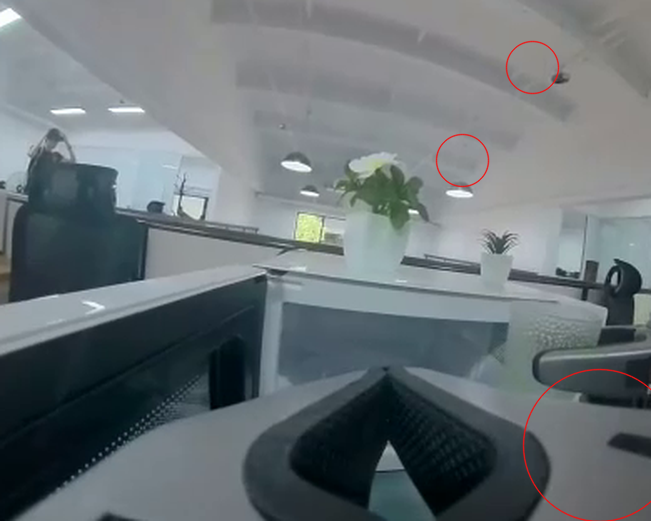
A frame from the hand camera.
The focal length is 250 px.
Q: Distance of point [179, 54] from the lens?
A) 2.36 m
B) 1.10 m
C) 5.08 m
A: A) 2.36 m
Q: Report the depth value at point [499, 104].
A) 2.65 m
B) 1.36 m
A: A) 2.65 m
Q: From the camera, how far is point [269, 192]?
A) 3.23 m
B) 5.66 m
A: B) 5.66 m
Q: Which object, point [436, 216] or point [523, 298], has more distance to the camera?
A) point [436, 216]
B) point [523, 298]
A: A) point [436, 216]
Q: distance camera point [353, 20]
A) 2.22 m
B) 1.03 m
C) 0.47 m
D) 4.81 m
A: A) 2.22 m
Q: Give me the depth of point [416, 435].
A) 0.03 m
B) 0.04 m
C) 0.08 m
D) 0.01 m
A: C) 0.08 m
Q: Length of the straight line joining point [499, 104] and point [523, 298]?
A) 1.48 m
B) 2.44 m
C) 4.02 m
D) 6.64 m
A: C) 4.02 m
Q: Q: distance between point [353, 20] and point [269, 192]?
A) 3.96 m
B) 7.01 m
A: A) 3.96 m
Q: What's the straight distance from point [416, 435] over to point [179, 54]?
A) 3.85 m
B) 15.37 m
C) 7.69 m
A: A) 3.85 m
